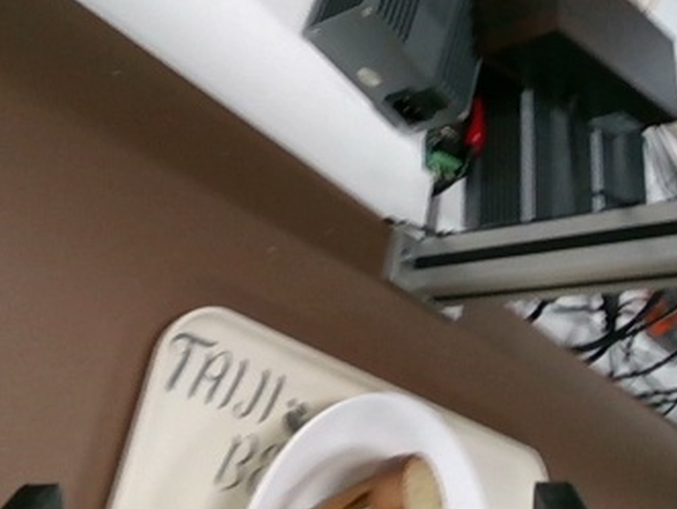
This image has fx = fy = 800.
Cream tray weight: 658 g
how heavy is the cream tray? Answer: 658 g
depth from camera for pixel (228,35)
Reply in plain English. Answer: The depth is 47.5 cm.
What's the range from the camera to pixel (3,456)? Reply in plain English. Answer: The depth is 34.3 cm.
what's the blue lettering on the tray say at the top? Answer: The lettering is dark grey rather than blue, and the top line reads TAIJI.
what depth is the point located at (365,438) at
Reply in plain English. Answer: About 48.0 cm from the camera.
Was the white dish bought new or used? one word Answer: Unknown
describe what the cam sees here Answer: A cream tray with lettering and a white dish holding a brown object sits on a brown surface, with a metal frame, grey electronics and cables in the background.
